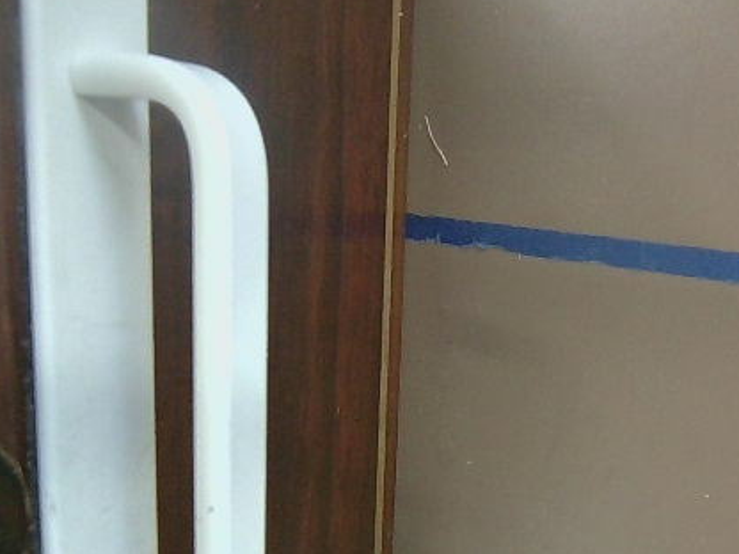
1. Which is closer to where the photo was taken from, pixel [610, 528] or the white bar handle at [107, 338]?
The white bar handle at [107, 338]
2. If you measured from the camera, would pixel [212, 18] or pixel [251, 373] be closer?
Pixel [251, 373]
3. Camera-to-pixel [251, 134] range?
About 14.6 centimetres
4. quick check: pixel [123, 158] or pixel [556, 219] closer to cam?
Pixel [123, 158]
